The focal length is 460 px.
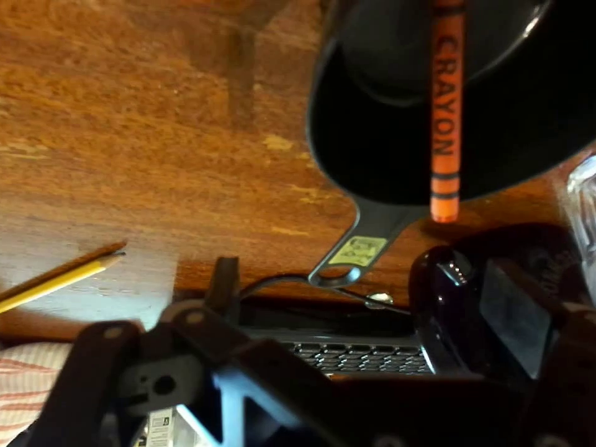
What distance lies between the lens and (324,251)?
257 millimetres

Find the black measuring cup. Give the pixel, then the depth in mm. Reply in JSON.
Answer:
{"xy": [531, 123], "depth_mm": 139}

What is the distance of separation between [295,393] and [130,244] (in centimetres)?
18.2

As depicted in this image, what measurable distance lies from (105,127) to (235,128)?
48 mm

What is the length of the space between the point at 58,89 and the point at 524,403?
15.7 centimetres

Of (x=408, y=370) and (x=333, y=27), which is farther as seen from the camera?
(x=408, y=370)

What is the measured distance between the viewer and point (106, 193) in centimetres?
20.0

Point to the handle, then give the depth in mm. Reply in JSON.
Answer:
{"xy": [362, 243], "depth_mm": 172}

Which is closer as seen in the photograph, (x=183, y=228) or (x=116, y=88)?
(x=116, y=88)

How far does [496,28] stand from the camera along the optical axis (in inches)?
5.48

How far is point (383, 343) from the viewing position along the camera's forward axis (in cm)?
32.2

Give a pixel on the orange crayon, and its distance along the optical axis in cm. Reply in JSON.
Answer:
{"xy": [447, 118], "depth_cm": 12.9}

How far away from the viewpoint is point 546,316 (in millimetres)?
129

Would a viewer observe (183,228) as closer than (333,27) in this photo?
No

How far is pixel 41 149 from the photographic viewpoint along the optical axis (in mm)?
173

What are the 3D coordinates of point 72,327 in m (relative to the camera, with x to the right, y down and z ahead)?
(-0.173, 0.080, 0.342)

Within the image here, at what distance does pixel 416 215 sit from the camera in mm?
155

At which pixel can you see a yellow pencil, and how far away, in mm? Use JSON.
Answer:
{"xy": [40, 289], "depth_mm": 270}

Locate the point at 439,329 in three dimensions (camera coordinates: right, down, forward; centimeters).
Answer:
(6.2, 4.7, 20.6)

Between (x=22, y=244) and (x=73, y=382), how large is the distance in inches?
7.00

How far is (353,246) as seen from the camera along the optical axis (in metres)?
0.175
